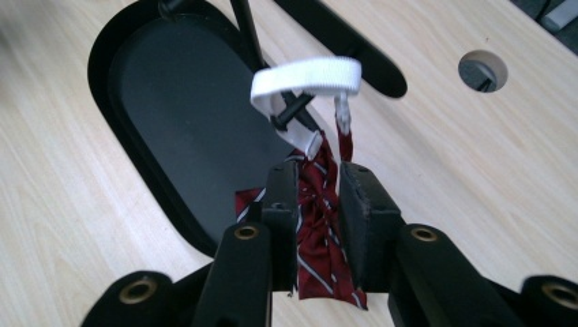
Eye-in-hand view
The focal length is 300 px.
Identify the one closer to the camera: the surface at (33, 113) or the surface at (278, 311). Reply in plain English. The surface at (278, 311), it seems.
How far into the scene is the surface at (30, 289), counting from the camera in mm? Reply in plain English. The surface at (30, 289) sits about 274 mm away.
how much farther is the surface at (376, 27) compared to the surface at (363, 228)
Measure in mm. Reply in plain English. 246 mm, approximately.
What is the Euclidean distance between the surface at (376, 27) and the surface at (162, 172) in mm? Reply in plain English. Straight line: 271 mm.
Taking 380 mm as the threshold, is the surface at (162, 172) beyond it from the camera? No.
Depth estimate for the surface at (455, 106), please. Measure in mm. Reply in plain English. Looks like 295 mm.
